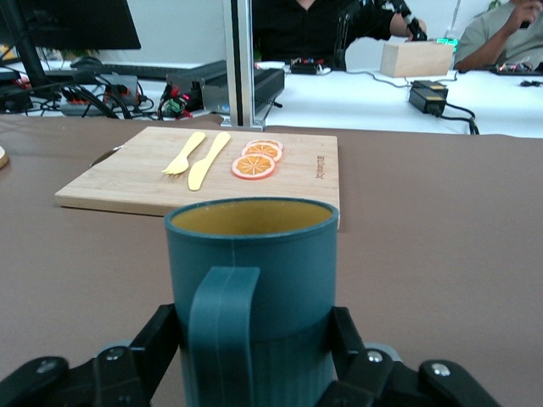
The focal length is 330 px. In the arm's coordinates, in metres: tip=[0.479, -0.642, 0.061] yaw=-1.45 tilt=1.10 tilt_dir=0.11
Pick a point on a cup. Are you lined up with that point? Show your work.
Cup: pixel (253, 259)
Going straight down, the gripper lands at: (257, 403)
Gap right in the image ≈ 0.003 m
Gap up in the image ≈ -0.017 m (measured parallel to the ground, though from here the point appears above the landing spot)
Image right, in the arm's axes = (cos(yaw), sin(yaw)) = (cos(-1.45), sin(-1.45)) = (0.121, -0.993)
Image up, in the arm's axes = (-sin(yaw), cos(yaw)) = (0.993, 0.121)
Move = gap right × image right + gap up × image up = 0.003 × (0.121, -0.993) + (-0.017) × (0.993, 0.121) = (-0.017, -0.005) m
Goal = tip + move = (0.479, -0.642) + (-0.017, -0.005) = (0.462, -0.647) m
Distance to move = √((-0.017)² + (-0.005)²) = 0.018 m
Lined up (within 0.02 m)? 0.018 < 0.02, so yes
